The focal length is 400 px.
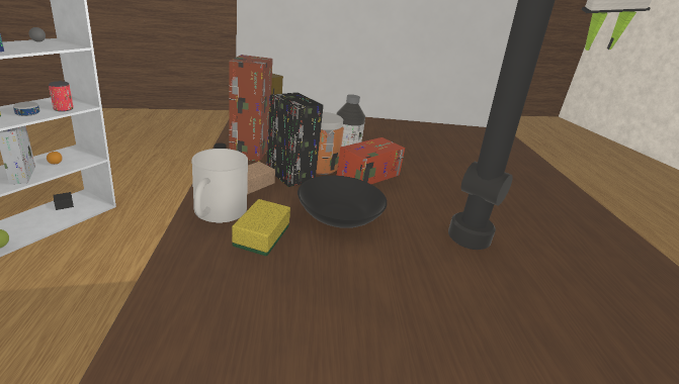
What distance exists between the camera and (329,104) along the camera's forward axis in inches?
50.56

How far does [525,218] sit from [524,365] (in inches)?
14.63

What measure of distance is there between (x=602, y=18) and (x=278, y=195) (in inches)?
29.26

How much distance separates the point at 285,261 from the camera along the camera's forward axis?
59.7 centimetres

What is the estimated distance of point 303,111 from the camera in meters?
0.73

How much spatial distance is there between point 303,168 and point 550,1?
0.48 meters

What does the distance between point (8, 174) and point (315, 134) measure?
4.673 ft

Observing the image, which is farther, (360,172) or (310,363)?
(360,172)

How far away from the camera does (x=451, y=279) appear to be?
2.014 ft

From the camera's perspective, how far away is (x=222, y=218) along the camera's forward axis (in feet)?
2.15

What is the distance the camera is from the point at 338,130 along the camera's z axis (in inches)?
32.52

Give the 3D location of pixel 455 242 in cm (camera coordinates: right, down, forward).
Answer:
(19.1, 8.2, 69.5)

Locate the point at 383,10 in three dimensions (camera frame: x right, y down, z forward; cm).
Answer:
(12.3, -52.7, 115.9)

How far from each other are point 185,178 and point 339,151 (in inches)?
64.57

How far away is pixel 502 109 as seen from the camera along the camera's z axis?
1.894 ft

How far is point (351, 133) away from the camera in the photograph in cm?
91.6

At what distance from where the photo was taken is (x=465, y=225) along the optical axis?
0.68m

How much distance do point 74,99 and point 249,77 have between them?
4.488ft

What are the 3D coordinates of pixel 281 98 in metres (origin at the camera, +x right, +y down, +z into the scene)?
(-0.112, -0.180, 0.761)
